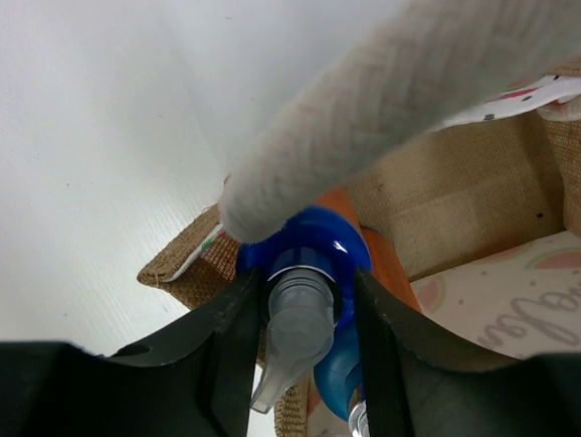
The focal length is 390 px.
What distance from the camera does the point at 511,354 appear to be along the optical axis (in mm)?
205

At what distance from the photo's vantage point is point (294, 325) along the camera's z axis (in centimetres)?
11.9

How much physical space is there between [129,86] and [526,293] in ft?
0.937

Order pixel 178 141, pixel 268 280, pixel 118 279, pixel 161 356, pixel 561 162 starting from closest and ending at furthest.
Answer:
1. pixel 161 356
2. pixel 268 280
3. pixel 561 162
4. pixel 178 141
5. pixel 118 279

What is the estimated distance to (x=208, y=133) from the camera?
27.6cm

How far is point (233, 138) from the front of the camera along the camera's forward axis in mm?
275

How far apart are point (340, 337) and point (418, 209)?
14.6 centimetres

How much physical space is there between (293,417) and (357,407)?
34 millimetres

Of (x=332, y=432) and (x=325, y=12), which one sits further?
(x=325, y=12)

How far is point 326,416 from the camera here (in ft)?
0.648

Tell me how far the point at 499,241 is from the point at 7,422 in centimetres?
29.9

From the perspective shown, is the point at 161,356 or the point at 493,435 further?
the point at 161,356

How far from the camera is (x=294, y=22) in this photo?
0.252m

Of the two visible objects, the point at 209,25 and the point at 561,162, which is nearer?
the point at 561,162

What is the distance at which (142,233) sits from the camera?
30.1cm

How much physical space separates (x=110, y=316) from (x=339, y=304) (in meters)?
0.252

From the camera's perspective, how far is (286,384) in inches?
4.94

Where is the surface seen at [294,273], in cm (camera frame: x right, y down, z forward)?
(0.1, 1.9, 13.6)

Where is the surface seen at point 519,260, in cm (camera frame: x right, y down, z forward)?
(14.9, 2.7, 24.9)

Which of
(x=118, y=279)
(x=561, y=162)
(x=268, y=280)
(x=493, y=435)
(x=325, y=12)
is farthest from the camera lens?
(x=118, y=279)

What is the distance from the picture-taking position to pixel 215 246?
0.523ft

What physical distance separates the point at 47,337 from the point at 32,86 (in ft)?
0.668

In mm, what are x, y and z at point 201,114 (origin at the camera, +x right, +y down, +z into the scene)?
(-61, -71, 273)
